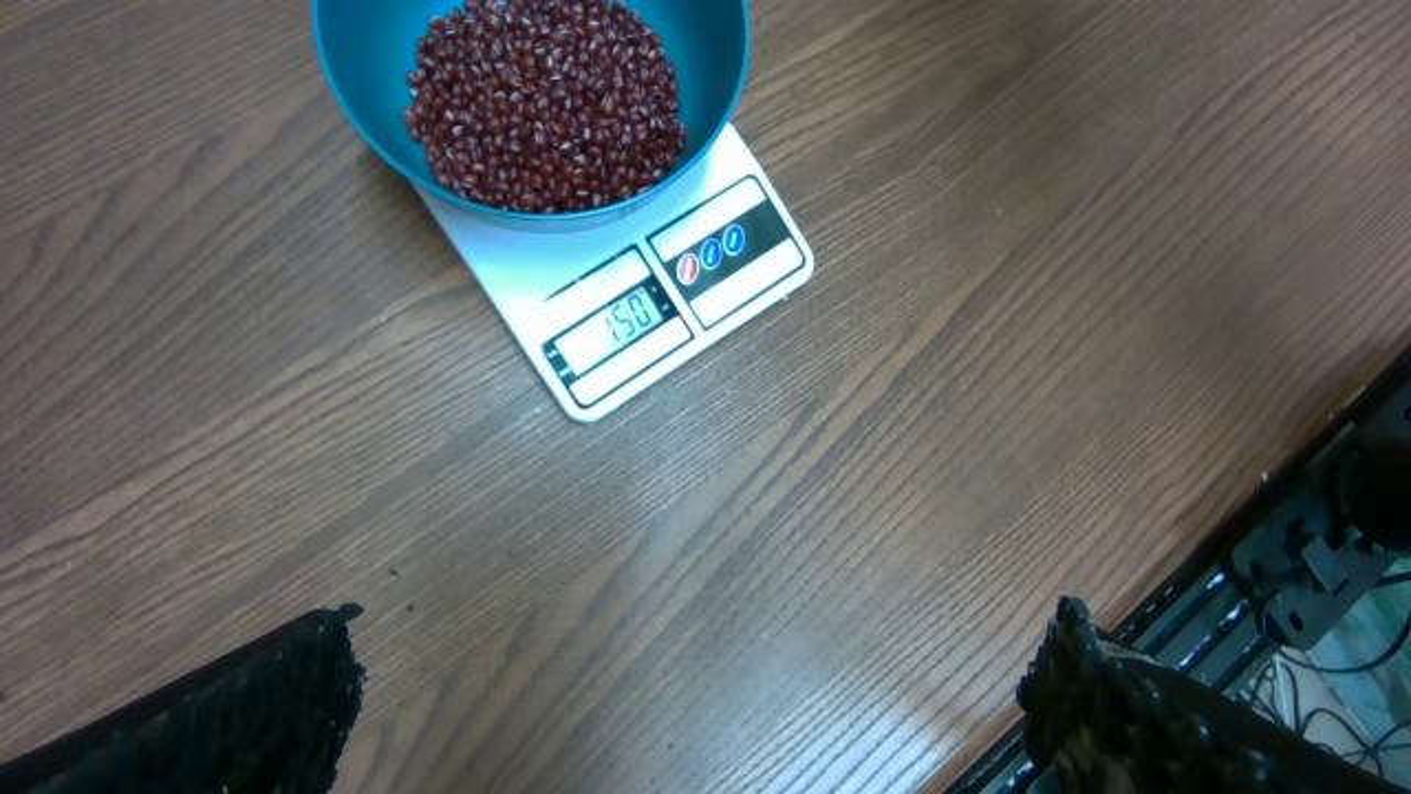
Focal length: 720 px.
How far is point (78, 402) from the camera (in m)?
0.326
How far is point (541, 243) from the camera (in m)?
0.349
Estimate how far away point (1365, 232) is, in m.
0.463
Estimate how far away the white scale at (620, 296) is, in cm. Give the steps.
Real size ~ 15.2 cm
Opposite edges: (501, 313), (748, 150)
Apparent size = sqrt((748 - 501)**2 + (313 - 150)**2) = 296 px
Depth = focal length * real size / apparent size = 720 * 15.2 / 296 = 37.0 cm
